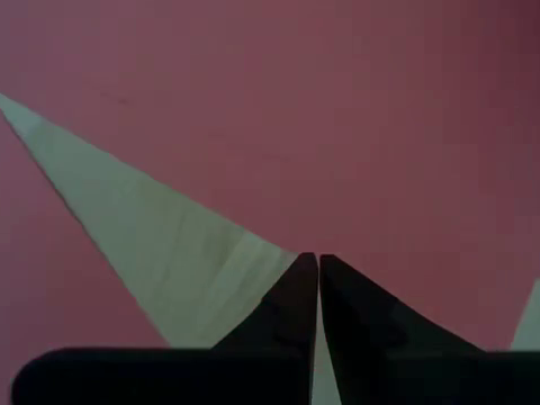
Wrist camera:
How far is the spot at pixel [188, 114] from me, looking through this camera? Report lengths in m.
0.146 m.
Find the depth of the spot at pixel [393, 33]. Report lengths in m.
0.159 m.
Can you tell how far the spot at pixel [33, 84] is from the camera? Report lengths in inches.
5.6 in.
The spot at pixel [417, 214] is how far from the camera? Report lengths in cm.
14.8 cm.
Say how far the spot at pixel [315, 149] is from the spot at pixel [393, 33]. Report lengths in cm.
6.5 cm.
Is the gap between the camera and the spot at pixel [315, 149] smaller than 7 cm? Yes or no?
No.
